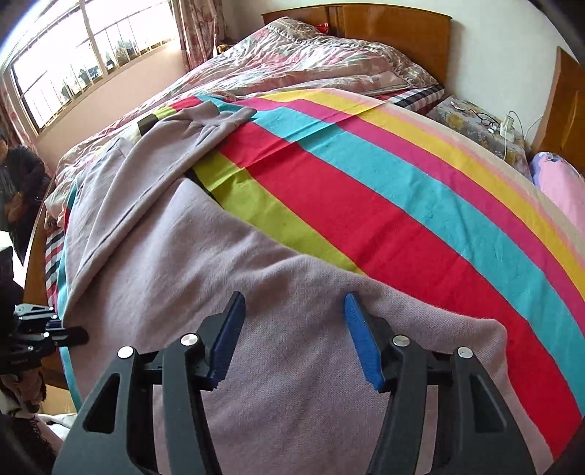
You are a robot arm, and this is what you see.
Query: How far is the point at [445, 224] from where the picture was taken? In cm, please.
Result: 15.8 centimeters
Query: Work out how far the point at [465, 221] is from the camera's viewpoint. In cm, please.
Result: 15.7 centimeters
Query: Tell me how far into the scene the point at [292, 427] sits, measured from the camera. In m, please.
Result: 0.095 meters
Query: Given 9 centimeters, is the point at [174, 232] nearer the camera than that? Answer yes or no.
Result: no
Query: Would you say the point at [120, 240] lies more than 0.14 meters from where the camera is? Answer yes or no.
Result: yes
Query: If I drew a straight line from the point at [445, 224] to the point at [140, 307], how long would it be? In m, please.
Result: 0.258 meters
